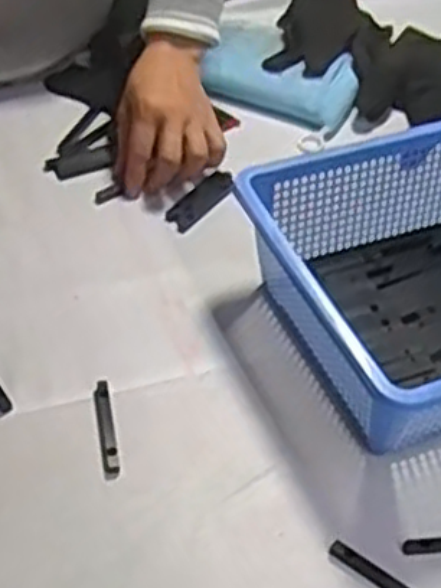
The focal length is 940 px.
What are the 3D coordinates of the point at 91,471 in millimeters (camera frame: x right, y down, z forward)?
(-89, 123, 637)

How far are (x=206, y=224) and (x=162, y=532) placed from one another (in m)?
0.320

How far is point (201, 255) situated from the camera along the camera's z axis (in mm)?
806

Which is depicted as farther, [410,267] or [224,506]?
[410,267]

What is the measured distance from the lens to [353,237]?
2.678ft

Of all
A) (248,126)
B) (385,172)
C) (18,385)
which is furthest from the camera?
(248,126)

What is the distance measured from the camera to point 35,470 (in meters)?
0.637

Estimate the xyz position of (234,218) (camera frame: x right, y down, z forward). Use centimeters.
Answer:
(1.2, -6.7, 84.7)

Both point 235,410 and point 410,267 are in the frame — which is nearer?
point 235,410

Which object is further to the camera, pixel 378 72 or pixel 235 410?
pixel 378 72

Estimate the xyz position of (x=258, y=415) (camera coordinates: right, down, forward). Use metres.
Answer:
(0.028, 0.090, 0.690)

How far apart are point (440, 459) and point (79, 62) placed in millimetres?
581

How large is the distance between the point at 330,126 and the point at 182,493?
0.454 metres

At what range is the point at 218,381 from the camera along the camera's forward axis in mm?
710

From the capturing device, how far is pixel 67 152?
893 millimetres

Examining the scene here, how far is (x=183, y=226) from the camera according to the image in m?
0.832

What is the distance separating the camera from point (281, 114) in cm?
95.3

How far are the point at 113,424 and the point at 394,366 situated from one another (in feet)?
0.695

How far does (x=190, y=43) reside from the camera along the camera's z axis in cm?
88.4

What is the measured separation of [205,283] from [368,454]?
20.7 cm

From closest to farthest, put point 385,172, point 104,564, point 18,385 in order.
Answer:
point 104,564 < point 18,385 < point 385,172

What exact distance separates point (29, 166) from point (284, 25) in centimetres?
32.4

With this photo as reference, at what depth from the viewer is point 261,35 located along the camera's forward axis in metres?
1.041
